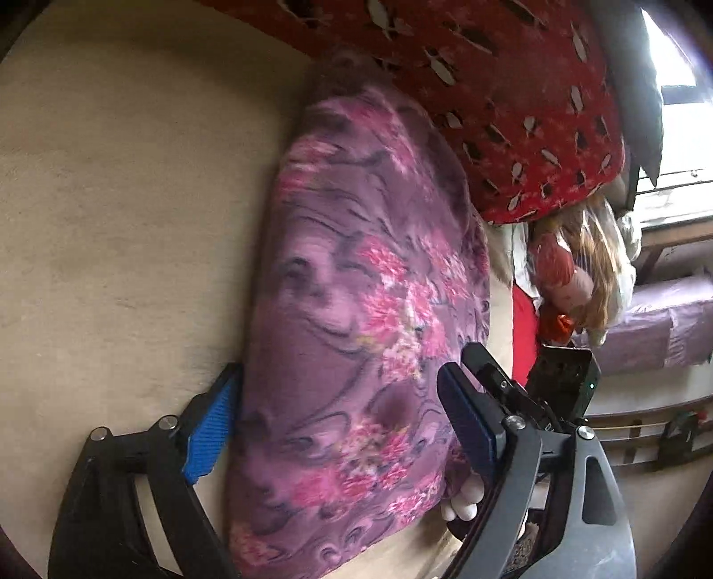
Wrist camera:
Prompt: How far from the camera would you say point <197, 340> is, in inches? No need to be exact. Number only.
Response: 4

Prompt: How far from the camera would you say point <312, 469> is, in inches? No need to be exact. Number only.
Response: 3

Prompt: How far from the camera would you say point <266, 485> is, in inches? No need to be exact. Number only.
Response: 3

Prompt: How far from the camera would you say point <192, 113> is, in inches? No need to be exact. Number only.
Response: 4

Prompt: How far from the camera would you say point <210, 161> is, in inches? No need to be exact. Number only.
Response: 4

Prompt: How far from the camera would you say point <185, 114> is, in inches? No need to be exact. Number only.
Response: 4

